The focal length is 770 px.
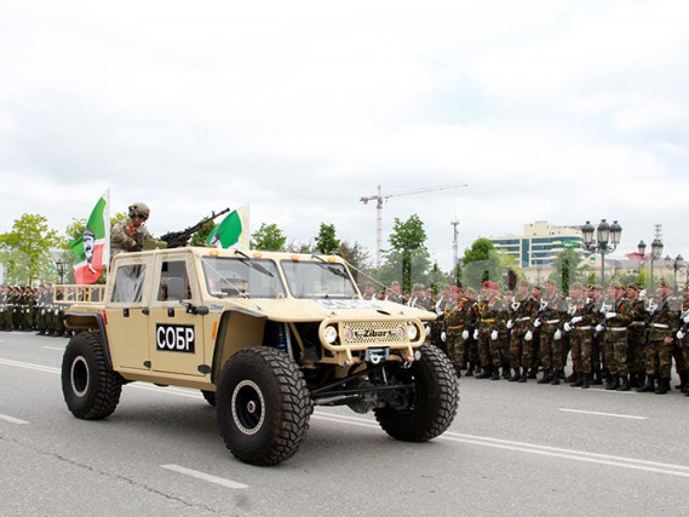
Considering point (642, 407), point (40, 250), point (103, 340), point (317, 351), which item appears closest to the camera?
point (317, 351)

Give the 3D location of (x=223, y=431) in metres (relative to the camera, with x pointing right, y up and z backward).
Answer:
(-1.11, -1.59, -7.04)

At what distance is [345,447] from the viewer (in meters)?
7.74

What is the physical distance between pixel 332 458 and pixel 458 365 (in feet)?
31.8

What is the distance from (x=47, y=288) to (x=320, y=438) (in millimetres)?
24785

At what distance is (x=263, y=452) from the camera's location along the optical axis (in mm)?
6624

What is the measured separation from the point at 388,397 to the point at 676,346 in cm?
793

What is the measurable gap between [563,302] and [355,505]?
35.5ft

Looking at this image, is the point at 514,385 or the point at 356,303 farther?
the point at 514,385

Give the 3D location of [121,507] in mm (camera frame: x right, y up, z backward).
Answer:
(-1590, -1780, -5466)

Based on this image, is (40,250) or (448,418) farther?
(40,250)

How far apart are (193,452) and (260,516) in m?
2.33

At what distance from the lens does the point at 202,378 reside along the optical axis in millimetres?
7770

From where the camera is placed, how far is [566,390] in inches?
543

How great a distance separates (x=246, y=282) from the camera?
813cm

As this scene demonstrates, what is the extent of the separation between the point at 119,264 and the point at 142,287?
0.69 m

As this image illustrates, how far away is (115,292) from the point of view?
9221mm

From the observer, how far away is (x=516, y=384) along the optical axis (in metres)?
14.8

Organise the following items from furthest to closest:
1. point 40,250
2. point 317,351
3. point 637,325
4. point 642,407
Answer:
1. point 40,250
2. point 637,325
3. point 642,407
4. point 317,351

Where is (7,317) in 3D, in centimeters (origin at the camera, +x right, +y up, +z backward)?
(-1474, -260, -3343)

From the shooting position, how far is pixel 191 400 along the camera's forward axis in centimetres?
1105

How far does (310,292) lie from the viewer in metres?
8.41

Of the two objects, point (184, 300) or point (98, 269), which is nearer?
point (184, 300)
